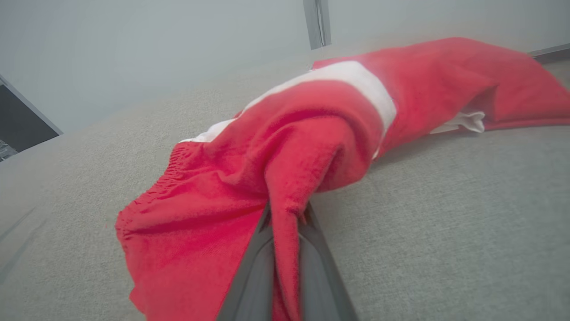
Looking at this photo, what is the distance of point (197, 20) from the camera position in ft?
2.016

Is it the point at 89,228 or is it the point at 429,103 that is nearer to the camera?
the point at 429,103

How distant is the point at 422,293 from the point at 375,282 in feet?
0.087

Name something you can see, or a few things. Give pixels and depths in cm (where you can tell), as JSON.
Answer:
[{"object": "garment", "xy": [311, 134]}, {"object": "bench", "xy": [445, 201], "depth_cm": 15.3}]

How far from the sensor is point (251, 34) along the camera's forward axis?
646 mm

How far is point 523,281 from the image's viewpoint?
0.112 metres

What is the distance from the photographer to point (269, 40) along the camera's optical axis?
0.660 metres

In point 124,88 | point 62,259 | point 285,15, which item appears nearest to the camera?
point 62,259

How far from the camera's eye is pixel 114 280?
0.181 metres

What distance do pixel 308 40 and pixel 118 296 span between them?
0.744 metres

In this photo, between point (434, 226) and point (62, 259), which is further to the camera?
point (62, 259)

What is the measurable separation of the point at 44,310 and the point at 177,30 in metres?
0.715

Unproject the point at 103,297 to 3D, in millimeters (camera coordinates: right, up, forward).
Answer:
(-148, -97, 175)

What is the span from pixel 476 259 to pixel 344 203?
3.37 inches

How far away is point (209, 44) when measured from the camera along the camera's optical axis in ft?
2.157

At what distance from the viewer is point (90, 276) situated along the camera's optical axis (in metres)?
0.189

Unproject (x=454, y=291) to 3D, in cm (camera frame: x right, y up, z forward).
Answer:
(9.7, -6.4, 12.2)

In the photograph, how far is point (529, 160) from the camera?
0.151 m
